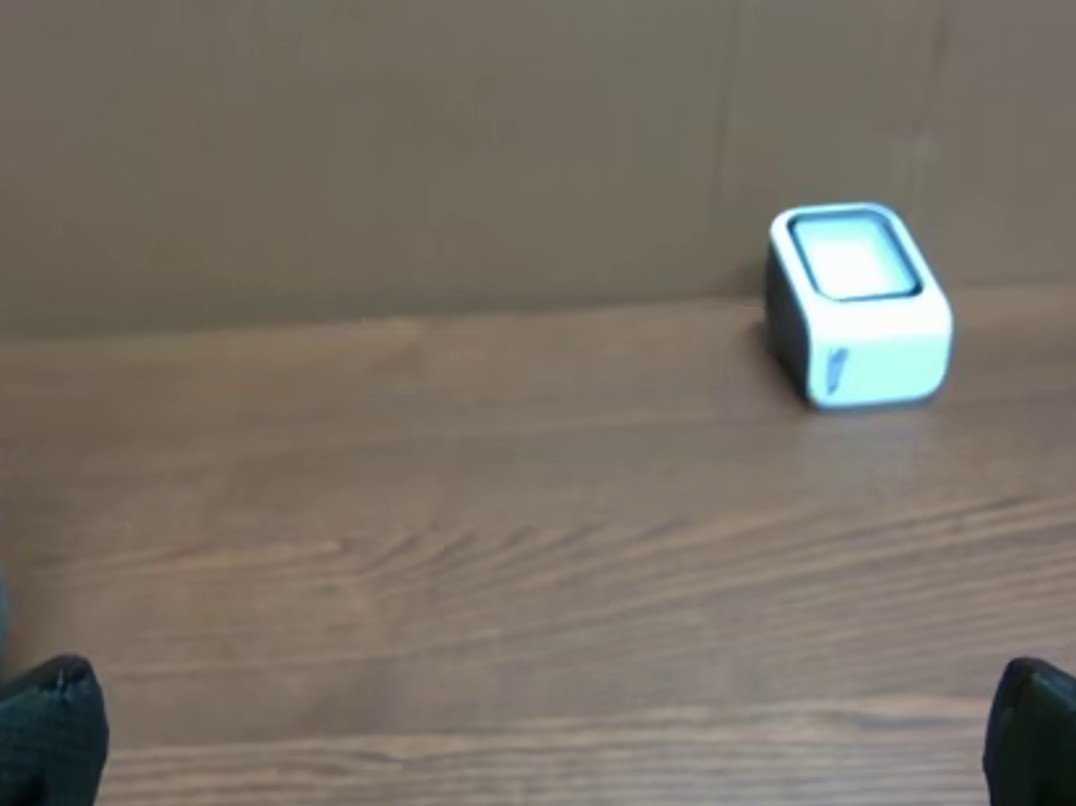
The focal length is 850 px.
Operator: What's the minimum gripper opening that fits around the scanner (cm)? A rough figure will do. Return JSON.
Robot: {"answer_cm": 11}
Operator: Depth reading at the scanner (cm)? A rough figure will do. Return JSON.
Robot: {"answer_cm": 52}
